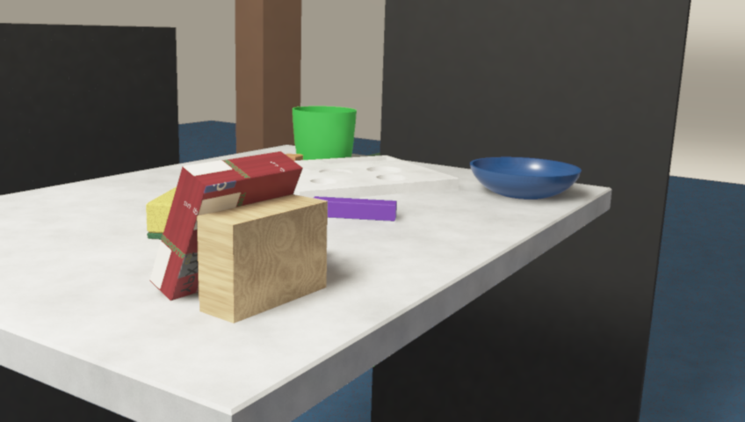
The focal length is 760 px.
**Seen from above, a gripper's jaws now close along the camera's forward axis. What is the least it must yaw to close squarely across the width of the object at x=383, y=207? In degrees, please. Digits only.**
6

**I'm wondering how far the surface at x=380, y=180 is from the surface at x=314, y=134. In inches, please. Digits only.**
7.3

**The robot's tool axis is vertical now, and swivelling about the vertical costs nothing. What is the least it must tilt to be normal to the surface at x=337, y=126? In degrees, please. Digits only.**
86

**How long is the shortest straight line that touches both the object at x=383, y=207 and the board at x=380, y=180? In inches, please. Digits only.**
1.8

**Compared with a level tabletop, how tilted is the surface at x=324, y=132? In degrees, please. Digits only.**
85

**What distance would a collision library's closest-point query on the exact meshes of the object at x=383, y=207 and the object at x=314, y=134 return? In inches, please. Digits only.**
10.8

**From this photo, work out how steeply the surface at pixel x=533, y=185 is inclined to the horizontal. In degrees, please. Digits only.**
58

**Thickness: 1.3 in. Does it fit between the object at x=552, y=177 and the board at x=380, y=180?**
No

